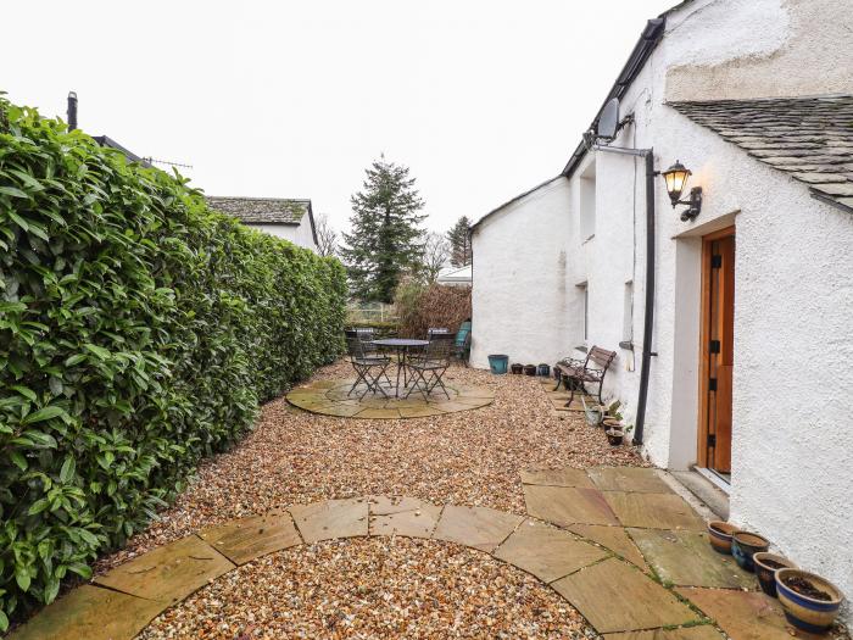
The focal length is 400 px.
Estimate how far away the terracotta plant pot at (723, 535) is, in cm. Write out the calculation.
Edges: (722, 520), (722, 553)
Actual size ~ 22.0 cm
Size in pixels = 553 - 520 = 33 px
Distance = focal length * actual size / size in pixels = 400 * 22.0 / 33 = 266.7 cm
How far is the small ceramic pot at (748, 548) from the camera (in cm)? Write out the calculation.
Edges: (750, 531), (750, 572)
Actual size ~ 24.8 cm
Size in pixels = 572 - 531 = 41 px
Distance = focal length * actual size / size in pixels = 400 * 24.8 / 41 = 242.0 cm
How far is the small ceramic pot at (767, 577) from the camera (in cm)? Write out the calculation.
Edges: (784, 556), (762, 591)
Actual size ~ 23.0 cm
Size in pixels = sqrt((784 - 762)**2 + (591 - 556)**2) = 41 px
Distance = focal length * actual size / size in pixels = 400 * 23.0 / 41 = 224.4 cm
